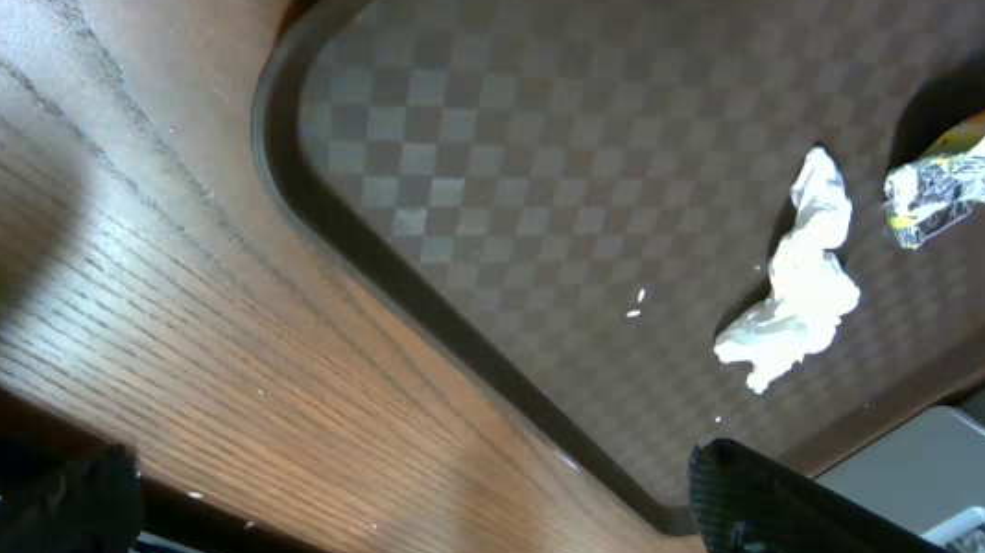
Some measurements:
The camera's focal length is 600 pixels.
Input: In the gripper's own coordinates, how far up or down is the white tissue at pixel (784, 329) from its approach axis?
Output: down: 8.3 cm
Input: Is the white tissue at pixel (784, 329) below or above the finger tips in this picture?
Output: above
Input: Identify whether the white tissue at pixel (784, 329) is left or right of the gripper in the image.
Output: right
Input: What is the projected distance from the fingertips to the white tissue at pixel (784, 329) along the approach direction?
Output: 17.5 cm
